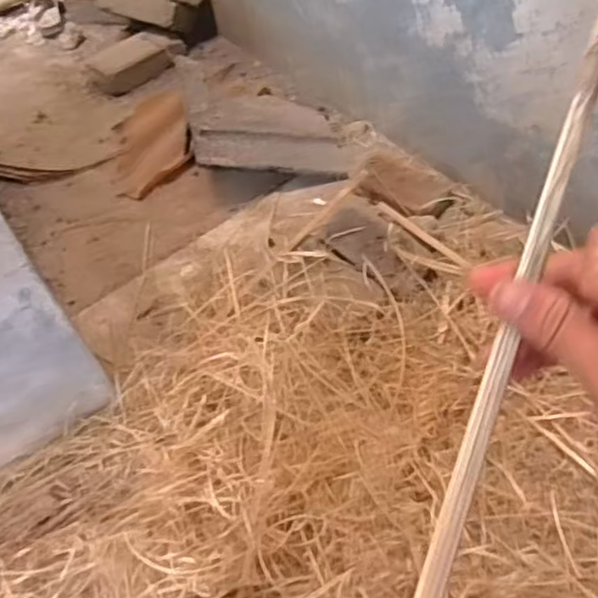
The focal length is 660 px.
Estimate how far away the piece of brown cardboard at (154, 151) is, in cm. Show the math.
Edges: (146, 97), (146, 195)
Real span ~ 20.0 cm
Span in the image = 195 - 97 = 98 px
Distance from the camera = focal length * real span / span in the image = 660 * 20.0 / 98 = 134.7 cm
